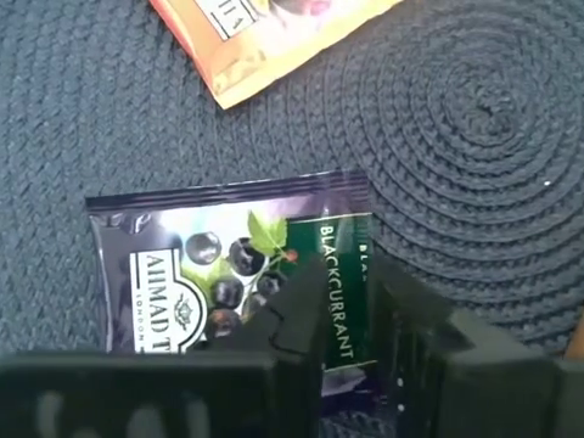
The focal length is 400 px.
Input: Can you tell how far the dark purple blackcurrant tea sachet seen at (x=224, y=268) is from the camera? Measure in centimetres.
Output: 9.9 cm
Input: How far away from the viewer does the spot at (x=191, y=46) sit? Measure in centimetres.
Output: 10.9 cm
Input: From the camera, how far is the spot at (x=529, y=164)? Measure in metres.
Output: 0.110 m
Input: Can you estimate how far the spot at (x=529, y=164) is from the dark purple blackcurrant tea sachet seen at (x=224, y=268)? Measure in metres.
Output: 0.090 m
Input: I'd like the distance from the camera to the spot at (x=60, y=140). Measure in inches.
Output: 4.4 in
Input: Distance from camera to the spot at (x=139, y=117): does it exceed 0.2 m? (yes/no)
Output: No
